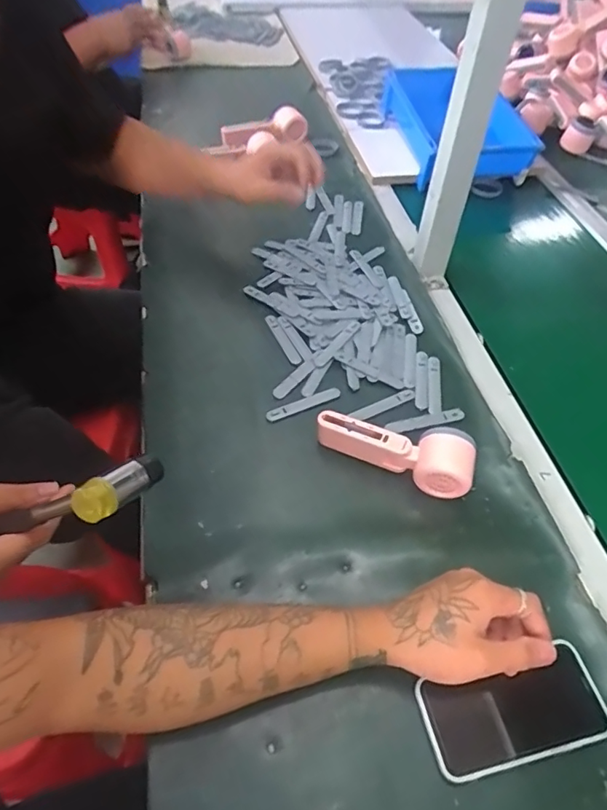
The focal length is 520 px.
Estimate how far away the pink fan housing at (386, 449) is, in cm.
54.9
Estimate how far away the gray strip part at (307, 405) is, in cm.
62.0
